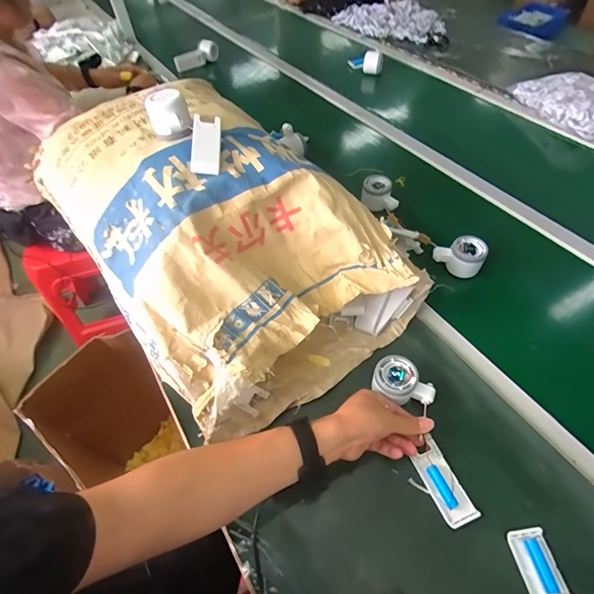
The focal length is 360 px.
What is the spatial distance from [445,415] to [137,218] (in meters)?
0.526

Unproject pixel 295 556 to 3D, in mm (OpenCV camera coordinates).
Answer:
(-3, 312, 420)

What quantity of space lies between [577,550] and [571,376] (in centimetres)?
28.2

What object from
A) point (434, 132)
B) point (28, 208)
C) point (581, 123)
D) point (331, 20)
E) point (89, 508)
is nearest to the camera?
point (89, 508)

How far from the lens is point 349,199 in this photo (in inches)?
21.72

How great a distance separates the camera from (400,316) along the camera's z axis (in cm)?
59.3

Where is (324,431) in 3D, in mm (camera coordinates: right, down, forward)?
(31, 154, 406)

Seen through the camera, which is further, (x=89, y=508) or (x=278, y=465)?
(x=278, y=465)

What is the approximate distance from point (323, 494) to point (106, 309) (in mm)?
1430

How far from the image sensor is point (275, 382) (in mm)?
548

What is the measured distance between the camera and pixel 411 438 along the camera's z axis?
18.75 inches

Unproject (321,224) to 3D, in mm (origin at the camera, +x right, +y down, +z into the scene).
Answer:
(34, -103, 529)

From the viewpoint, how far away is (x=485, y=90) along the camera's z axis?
3.785 feet

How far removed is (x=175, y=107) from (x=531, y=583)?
75.6 cm

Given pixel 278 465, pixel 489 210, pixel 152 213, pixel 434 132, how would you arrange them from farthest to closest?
pixel 434 132
pixel 489 210
pixel 152 213
pixel 278 465

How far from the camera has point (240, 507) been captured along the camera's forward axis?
36.2 cm

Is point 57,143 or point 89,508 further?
point 57,143

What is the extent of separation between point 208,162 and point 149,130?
175 mm

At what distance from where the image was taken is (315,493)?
45.3 cm

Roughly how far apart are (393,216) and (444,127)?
73.7cm

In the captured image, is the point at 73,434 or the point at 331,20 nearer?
the point at 73,434

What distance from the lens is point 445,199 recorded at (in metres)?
0.937

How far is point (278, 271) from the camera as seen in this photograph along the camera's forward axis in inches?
20.59
